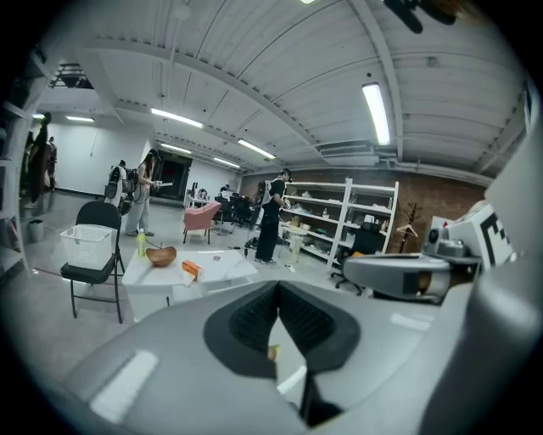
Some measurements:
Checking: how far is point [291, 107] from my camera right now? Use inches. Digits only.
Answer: 76.6
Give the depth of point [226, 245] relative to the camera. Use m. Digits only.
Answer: 2.549
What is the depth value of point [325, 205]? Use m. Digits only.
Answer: 3.430
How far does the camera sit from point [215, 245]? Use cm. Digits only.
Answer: 239.7
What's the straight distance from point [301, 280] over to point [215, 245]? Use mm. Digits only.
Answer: 1743
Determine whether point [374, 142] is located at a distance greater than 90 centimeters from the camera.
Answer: Yes.
